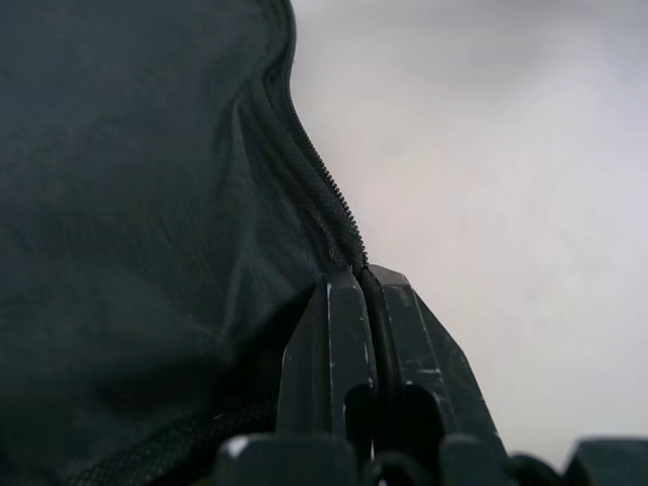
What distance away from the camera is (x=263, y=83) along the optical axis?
0.15m

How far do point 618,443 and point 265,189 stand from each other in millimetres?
95

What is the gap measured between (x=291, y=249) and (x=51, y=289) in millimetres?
61

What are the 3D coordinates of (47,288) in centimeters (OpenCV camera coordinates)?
(-7.0, 1.0, 10.0)

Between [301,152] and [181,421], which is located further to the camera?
[301,152]

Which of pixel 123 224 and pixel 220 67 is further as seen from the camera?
pixel 220 67

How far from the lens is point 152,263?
0.10 metres

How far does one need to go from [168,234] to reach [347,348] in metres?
0.07

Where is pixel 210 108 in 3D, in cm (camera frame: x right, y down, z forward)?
(-4.0, -4.9, 14.0)

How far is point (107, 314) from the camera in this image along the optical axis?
0.311 ft

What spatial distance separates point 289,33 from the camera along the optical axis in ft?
0.55

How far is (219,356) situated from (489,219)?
100 millimetres

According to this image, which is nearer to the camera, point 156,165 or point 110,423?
point 110,423

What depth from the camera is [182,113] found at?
0.14m

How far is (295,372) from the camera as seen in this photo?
6.4 centimetres

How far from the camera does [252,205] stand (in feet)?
0.37

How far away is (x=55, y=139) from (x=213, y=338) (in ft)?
0.31

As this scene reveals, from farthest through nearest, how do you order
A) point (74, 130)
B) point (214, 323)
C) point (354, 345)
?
point (74, 130) > point (214, 323) > point (354, 345)

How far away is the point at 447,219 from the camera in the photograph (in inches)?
5.36

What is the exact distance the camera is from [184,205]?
0.12 metres

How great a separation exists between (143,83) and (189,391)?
4.60 inches

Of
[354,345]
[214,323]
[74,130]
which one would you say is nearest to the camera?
[354,345]

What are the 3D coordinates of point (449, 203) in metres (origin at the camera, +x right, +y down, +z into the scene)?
(0.044, -0.015, 0.140)
